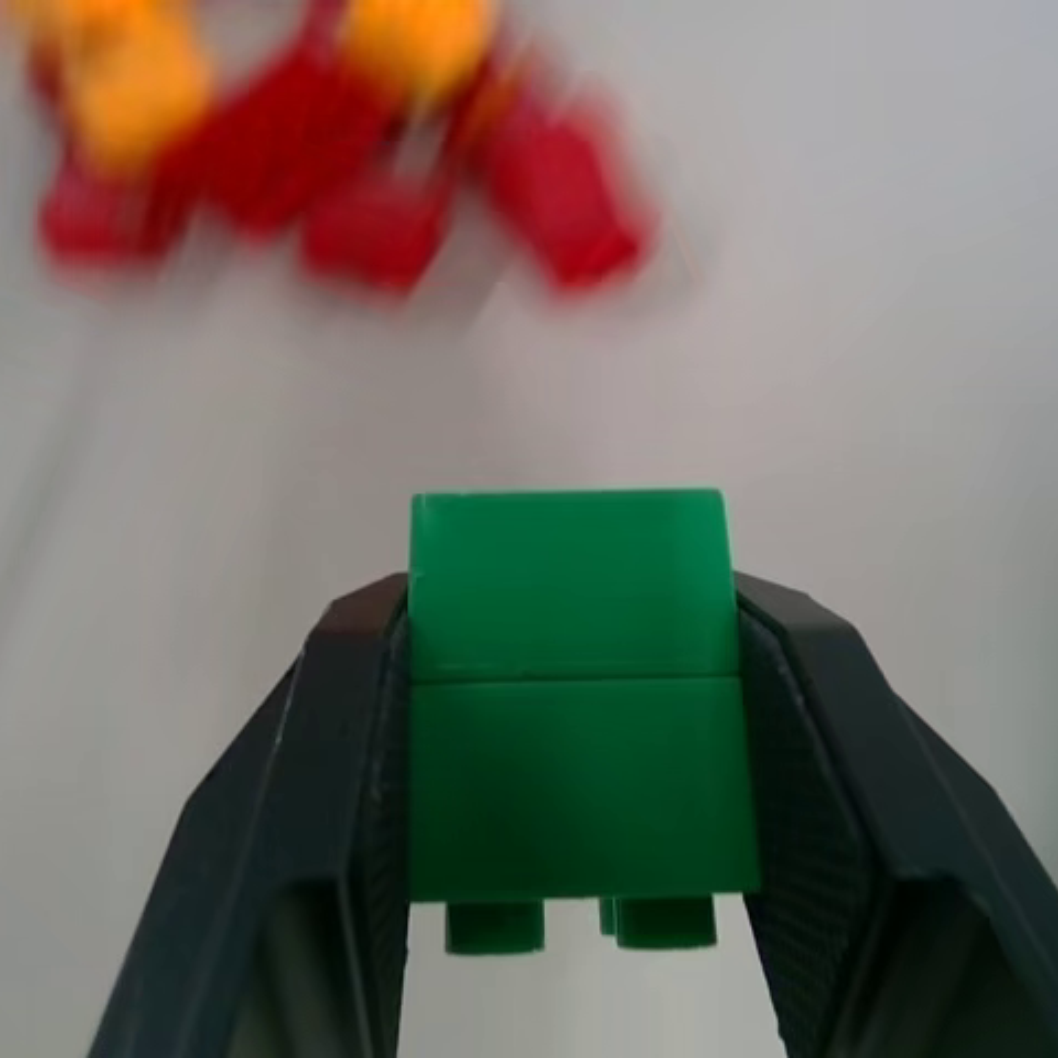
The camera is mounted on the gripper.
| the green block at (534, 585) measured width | 0.7 inches |
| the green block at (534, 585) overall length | 1.2 inches |
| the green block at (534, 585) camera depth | 3.4 inches |
